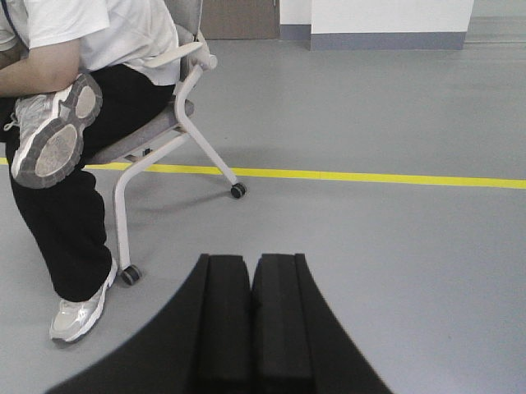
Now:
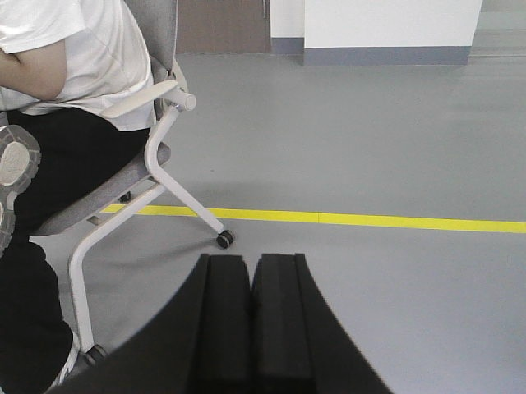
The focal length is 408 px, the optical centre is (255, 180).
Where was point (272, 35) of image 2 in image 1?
[281, 22]
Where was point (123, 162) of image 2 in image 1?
[156, 111]
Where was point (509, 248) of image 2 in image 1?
[484, 198]
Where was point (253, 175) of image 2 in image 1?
[262, 141]
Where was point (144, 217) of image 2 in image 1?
[167, 174]
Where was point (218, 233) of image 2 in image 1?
[232, 185]
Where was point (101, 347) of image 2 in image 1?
[136, 267]
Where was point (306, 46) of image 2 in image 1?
[313, 32]
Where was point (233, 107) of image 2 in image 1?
[245, 86]
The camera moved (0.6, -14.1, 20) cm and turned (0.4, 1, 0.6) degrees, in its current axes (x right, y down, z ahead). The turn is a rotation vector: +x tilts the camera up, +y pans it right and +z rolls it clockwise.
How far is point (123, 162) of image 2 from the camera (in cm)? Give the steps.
In image 1: (156, 111)
Lens distortion: small
Without the rotation = (156, 111) rotated by (-0.4, -1, -0.6) degrees = (148, 115)
Disparity in y = 115 - 162 = -47 px
Pixels from centre = 115 - 180 = -65 px
Depth = (focal length × move down - pixels from centre × move ahead) / disparity = (408 × (-14.1) - (-65) × 20) / (-47) = (-5752.8 - (-1300)) / (-47) = -4452.8 / (-47) = 94.7 cm
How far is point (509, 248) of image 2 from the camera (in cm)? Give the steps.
In image 1: (484, 198)
Lens distortion: small
Without the rotation = (484, 198) rotated by (-0.4, -1, -0.6) degrees = (475, 198)
Disparity in y = 198 - 248 = -50 px
Pixels from centre = 198 - 180 = 18 px
Depth = (focal length × move down - pixels from centre × move ahead) / disparity = (408 × (-14.1) - 18 × 20) / (-50) = (-5752.8 - 360) / (-50) = -6112.8 / (-50) = 122.3 cm
